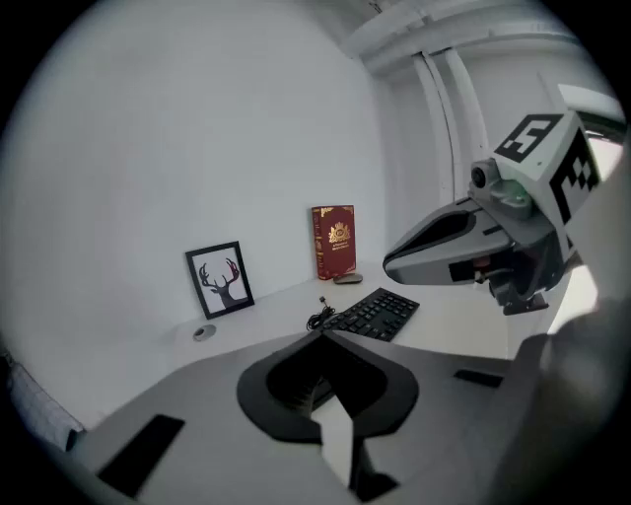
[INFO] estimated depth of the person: Not in this picture
[INFO] camera depth of the surface at (306,185): 49 cm
